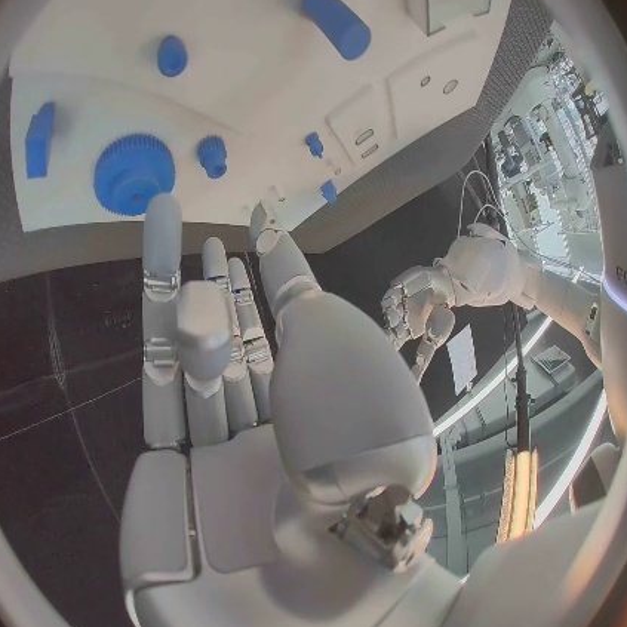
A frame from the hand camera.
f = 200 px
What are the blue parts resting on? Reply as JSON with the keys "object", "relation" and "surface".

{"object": "blue parts", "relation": "on", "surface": "white panel"}

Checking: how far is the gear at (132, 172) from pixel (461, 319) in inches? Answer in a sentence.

That's roughly 54.3 in.

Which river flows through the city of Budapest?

The Danube flows through Budapest.

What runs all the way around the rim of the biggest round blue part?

Small, fine teeth

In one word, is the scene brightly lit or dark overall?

Bright

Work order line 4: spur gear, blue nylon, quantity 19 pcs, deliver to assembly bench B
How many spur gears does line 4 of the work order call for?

19 pcs

